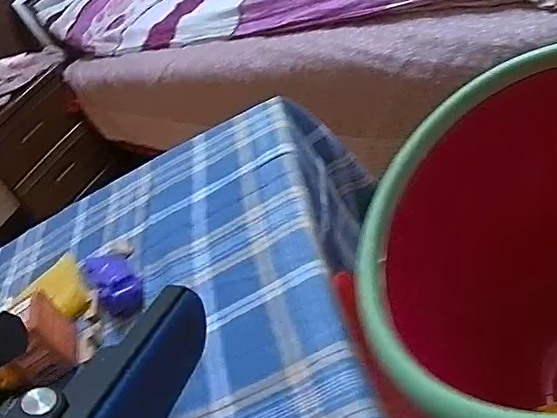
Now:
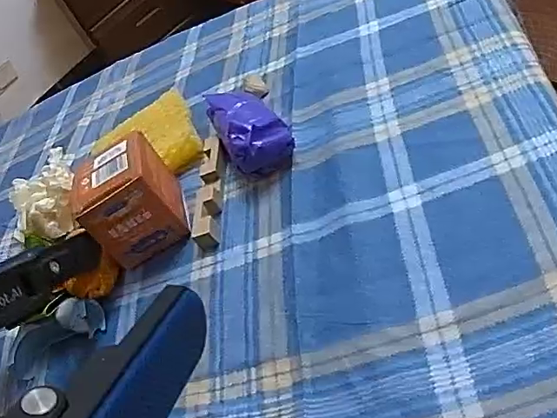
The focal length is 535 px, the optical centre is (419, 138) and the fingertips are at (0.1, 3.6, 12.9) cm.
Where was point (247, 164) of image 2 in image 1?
[112, 309]
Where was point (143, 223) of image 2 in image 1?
[43, 357]
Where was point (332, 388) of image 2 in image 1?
out of view
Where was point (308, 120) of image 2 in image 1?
[155, 273]
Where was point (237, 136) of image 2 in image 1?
[101, 289]
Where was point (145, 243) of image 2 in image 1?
[47, 371]
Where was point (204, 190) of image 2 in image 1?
[89, 329]
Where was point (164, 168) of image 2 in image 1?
[60, 316]
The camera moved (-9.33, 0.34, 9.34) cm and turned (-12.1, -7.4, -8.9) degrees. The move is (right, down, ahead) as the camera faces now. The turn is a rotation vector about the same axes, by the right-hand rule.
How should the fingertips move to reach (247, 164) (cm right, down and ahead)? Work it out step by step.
Match in image 1: (112, 309)
Lens distortion: too large to triangulate
Depth by eye ≈ 25.9 cm
Right of the camera ≈ -8.7 cm
Down from the camera ≈ 1.3 cm
From the fingertips = (right, down, depth) − fingertips = (-8.7, 1.3, 25.9) − (0.1, 3.6, 12.9) = (-8.8, -2.3, 13.0) cm
If I closed now, would that point be between the fingertips? no
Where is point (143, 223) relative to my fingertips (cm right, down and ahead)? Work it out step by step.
Match in image 1: (43, 357)
Lens distortion: too large to triangulate
Depth by eye ≈ 23.8 cm
Right of the camera ≈ -13.7 cm
Down from the camera ≈ 4.2 cm
From the fingertips = (right, down, depth) − fingertips = (-13.7, 4.2, 23.8) − (0.1, 3.6, 12.9) = (-13.8, 0.6, 10.9) cm
If I closed now, would that point be between the fingertips? no
